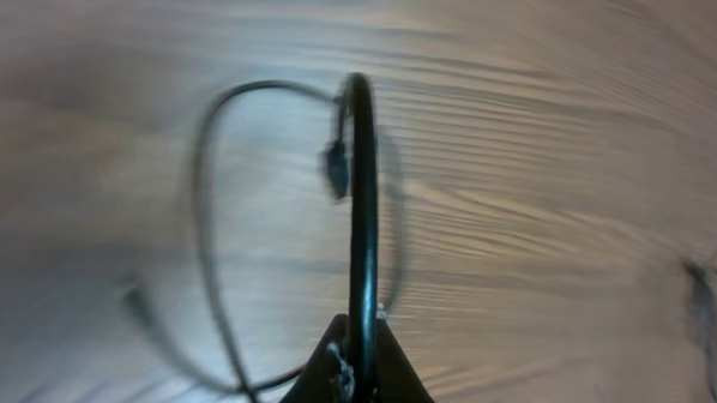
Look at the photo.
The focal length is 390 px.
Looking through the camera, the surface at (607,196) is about 41.0 centimetres away.
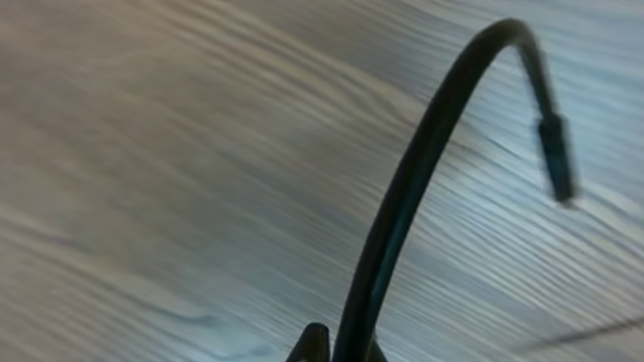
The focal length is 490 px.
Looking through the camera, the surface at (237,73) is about 26.8 centimetres away.
